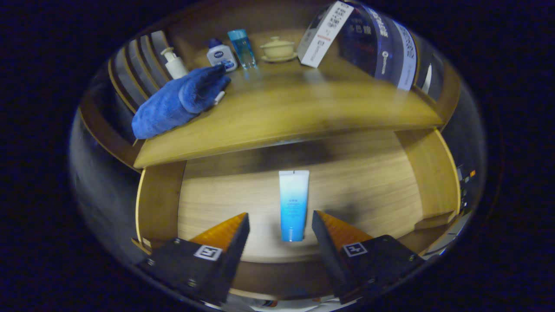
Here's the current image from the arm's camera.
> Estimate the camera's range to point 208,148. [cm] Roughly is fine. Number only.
14
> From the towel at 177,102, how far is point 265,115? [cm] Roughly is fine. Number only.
12
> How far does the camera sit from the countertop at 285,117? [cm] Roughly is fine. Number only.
15
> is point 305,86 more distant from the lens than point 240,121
Yes.
